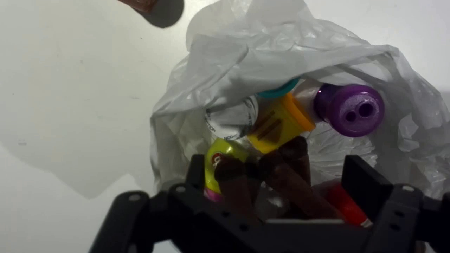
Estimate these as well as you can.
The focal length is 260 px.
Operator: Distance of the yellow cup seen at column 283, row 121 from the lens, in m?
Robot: Around 0.236 m
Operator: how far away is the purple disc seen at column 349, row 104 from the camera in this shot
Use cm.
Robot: Around 21.4 cm
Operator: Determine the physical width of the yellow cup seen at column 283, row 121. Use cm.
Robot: Around 3.8 cm
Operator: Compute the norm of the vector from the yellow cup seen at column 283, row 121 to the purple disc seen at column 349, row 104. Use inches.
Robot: Around 2.2 in
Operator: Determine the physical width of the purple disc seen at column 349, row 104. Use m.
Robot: Around 0.044 m
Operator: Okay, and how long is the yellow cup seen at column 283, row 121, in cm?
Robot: Around 5.9 cm
